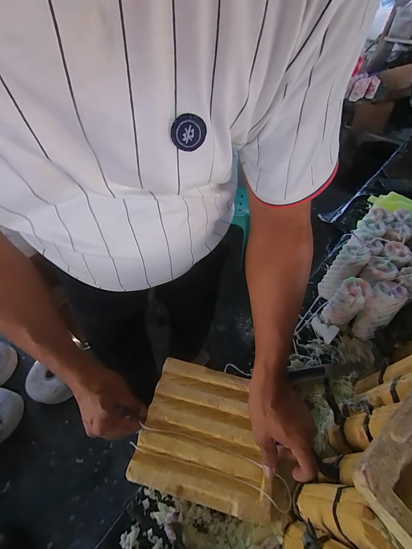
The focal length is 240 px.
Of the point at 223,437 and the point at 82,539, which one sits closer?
the point at 223,437

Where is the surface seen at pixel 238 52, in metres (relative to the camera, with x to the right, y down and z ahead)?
(0.020, -0.136, 0.150)

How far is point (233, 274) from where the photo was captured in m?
1.49

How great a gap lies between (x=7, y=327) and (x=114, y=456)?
0.95 meters

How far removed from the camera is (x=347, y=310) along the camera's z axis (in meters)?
0.46

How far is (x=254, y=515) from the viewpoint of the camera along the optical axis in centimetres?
33.7

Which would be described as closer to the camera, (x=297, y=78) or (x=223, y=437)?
(x=297, y=78)

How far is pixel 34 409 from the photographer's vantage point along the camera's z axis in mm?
1102

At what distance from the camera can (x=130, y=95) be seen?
149 millimetres

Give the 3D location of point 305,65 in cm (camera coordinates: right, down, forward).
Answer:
(6.9, -14.5, 16.9)

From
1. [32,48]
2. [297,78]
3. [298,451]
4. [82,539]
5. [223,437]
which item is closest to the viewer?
[32,48]

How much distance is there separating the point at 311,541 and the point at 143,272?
34.9cm

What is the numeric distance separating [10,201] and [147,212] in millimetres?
115

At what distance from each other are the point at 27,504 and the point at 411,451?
4.404 ft

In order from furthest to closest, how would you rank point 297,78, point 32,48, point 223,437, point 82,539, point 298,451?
point 82,539 > point 223,437 > point 298,451 > point 297,78 > point 32,48

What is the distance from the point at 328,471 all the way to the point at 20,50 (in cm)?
50.8

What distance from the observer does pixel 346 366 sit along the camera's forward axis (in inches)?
19.36

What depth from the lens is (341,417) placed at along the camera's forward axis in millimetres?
381

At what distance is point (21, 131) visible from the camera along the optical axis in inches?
5.95

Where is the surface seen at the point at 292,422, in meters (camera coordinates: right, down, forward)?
(0.117, 0.201, 0.331)

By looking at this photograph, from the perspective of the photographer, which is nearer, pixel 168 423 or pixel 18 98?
pixel 18 98

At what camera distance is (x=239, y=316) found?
1.41 meters

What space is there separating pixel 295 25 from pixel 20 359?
158.6cm
